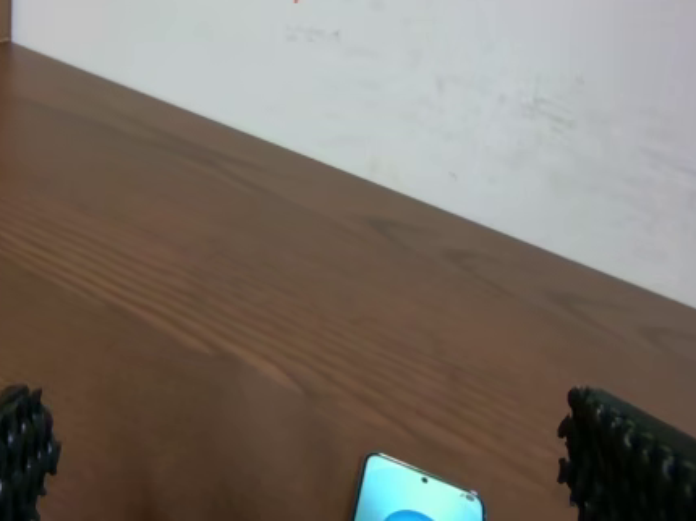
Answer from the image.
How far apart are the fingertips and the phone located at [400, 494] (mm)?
about 210 millimetres
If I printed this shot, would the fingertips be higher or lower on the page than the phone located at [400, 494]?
higher
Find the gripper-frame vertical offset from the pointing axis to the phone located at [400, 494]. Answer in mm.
down 171 millimetres
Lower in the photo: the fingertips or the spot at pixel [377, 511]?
the spot at pixel [377, 511]
